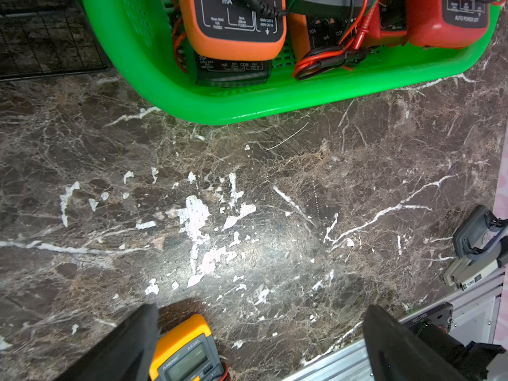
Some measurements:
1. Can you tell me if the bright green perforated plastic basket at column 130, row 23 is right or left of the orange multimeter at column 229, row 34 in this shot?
left
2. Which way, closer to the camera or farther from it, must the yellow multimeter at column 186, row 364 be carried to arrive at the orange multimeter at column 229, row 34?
closer
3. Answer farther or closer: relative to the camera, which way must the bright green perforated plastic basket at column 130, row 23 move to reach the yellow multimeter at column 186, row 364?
farther
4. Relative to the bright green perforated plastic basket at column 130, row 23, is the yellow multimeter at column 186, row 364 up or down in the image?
down
